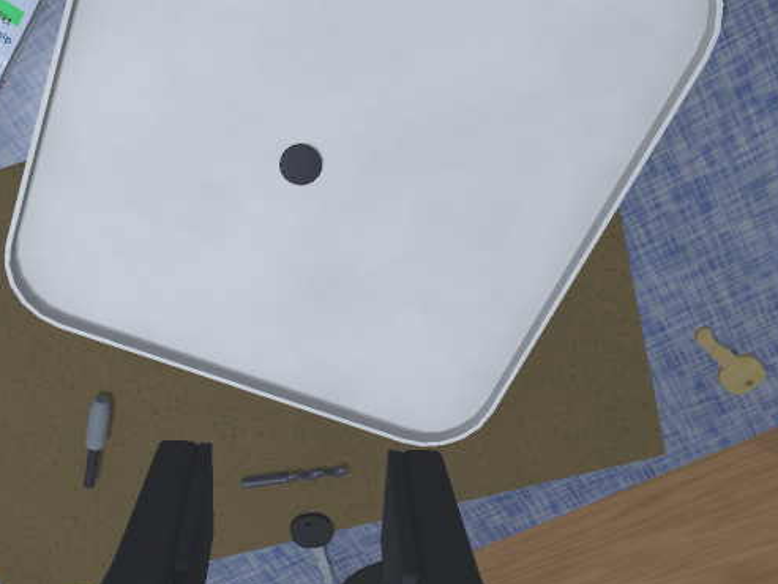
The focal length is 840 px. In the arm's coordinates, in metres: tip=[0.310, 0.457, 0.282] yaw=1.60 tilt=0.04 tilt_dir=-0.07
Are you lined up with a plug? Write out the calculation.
Plug: pixel (95, 436)
Where the gripper would land: (313, 127)
Gap right in the image ≈ -0.110 m
Gap up in the image ≈ -0.169 m
Image right, in the arm's axes = (cos(yaw), sin(yaw)) = (cos(1.60), sin(1.60)) = (-0.029, 1.000)
Image up, in the arm's axes = (-sin(yaw), cos(yaw)) = (-1.000, -0.029)
Move = gap right * image right + gap up * image up = -0.110 * (-0.029, 1.000) + (-0.169) * (-1.000, -0.029) = (0.172, -0.105) m
New position = tip + move = (0.310, 0.457) + (0.172, -0.105) = (0.482, 0.352) m
Distance to move = sqrt(0.172^2 + (-0.105)^2) = 0.202 m
Lined up (within 0.02 m)? 0.202 >= 0.02, so no
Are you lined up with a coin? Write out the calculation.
Coin: pixel (300, 164)
Where the gripper would land: (313, 127)
Gap right in the image ≈ -0.005 m
Gap up in the image ≈ -0.017 m
Image right, in the arm's axes = (cos(yaw), sin(yaw)) = (cos(1.60), sin(1.60)) = (-0.029, 1.000)
Image up, in the arm's axes = (-sin(yaw), cos(yaw)) = (-1.000, -0.029)
Move = gap right * image right + gap up * image up = -0.005 * (-0.029, 1.000) + (-0.017) * (-1.000, -0.029) = (0.017, -0.005) m
New position = tip + move = (0.310, 0.457) + (0.017, -0.005) = (0.327, 0.452) m
Distance to move = sqrt(0.017^2 + (-0.005)^2) = 0.018 m
Lined up (within 0.02 m)? 0.018 < 0.02, so yes
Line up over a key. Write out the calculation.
Key: pixel (731, 365)
Where the gripper would land: (313, 127)
Gap right in the image ≈ 0.212 m
Gap up in the image ≈ -0.116 m
Image right, in the arm's axes = (cos(yaw), sin(yaw)) = (cos(1.60), sin(1.60)) = (-0.029, 1.000)
Image up, in the arm's axes = (-sin(yaw), cos(yaw)) = (-1.000, -0.029)
Move = gap right * image right + gap up * image up = 0.212 * (-0.029, 1.000) + (-0.116) * (-1.000, -0.029) = (0.110, 0.215) m
New position = tip + move = (0.310, 0.457) + (0.110, 0.215) = (0.420, 0.672) m
Distance to move = sqrt(0.110^2 + 0.215^2) = 0.242 m
Lined up already (within 0.02 m)? 0.242 >= 0.02, so no
